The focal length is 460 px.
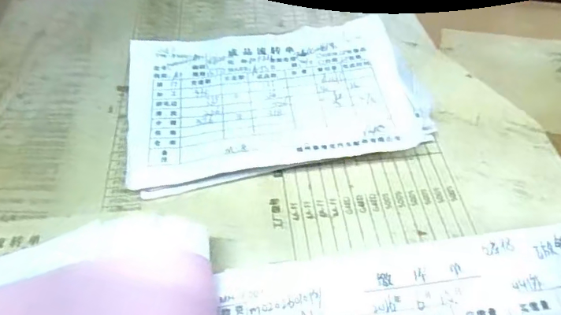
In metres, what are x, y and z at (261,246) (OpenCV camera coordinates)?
(-0.008, 0.040, 0.208)

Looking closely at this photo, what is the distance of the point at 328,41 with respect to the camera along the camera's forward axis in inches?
11.02

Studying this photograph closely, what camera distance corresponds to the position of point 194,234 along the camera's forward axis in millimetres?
187

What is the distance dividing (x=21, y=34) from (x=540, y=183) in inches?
13.04

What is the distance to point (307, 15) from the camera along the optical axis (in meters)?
0.315

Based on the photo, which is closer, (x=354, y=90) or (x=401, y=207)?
(x=401, y=207)

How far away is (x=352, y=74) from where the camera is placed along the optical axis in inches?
10.36

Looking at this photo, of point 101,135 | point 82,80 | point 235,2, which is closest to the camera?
point 101,135

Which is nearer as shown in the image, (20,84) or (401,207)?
(401,207)

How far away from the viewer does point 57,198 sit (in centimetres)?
22.8

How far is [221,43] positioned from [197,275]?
150 mm

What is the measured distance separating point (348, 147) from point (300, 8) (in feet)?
0.450

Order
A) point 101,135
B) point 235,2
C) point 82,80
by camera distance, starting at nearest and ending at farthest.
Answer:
point 101,135 → point 82,80 → point 235,2

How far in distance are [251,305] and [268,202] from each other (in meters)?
0.054

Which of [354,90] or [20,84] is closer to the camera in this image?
[354,90]

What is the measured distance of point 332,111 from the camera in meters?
0.245

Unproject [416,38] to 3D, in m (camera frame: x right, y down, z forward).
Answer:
(0.087, -0.076, 0.295)

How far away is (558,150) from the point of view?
23.8cm

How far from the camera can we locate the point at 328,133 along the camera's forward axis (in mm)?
233

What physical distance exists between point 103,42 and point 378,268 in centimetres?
22.5

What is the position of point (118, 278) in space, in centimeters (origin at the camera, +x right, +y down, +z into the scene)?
(-5.7, 4.3, 16.4)

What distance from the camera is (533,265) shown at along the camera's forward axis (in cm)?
19.3

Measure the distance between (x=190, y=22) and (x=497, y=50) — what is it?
7.81 inches
